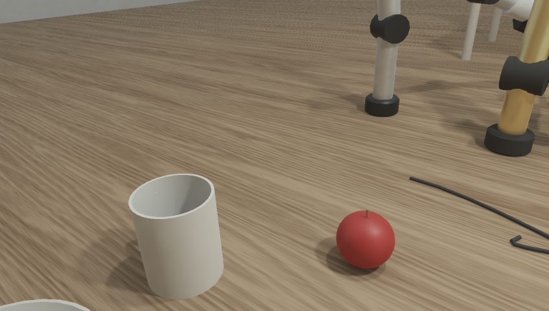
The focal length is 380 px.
nearer item, the mug at <179, 239> vs point <532, 73>: the mug at <179, 239>
distance camera to point <151, 186>: 40.9 cm
the mug at <179, 239> ↔ point <370, 258> distance: 19.5 cm
